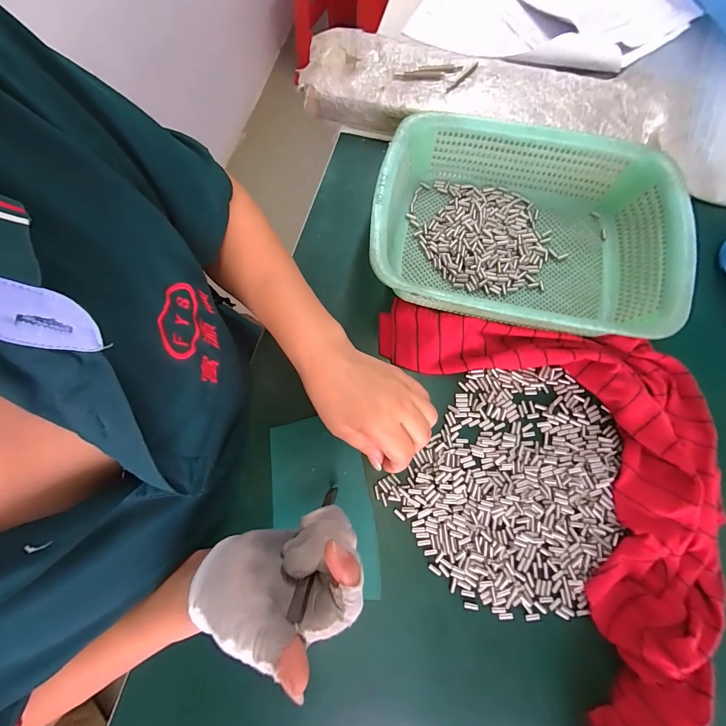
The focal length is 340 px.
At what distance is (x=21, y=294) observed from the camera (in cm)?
12.6

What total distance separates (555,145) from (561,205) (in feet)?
0.242

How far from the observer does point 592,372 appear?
0.350 m

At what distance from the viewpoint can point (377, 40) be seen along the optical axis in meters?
0.425

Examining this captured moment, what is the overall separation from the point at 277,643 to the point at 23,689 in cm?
15.2

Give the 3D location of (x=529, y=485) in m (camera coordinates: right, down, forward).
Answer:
(0.169, 0.124, 0.342)

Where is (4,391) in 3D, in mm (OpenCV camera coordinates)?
(-149, 12, 139)

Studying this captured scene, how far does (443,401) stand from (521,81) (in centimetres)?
40.8

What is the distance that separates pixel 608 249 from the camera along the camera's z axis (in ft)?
1.297

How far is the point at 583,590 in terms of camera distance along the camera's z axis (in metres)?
0.318

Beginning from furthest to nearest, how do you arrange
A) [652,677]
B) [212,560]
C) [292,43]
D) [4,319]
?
[292,43]
[652,677]
[212,560]
[4,319]

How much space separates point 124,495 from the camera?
191mm

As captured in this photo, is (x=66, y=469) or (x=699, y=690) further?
(x=699, y=690)

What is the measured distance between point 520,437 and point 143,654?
15.11 inches

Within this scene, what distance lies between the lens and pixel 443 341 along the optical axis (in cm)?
36.2

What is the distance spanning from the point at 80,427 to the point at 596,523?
42.1 cm

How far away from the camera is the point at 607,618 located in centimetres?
31.1

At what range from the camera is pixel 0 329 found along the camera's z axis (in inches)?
5.05

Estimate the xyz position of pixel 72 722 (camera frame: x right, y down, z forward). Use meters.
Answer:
(-0.696, 0.861, 0.806)

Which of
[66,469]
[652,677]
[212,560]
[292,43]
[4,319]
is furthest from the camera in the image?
[292,43]

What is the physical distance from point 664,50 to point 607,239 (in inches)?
12.99

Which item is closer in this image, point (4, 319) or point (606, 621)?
point (4, 319)
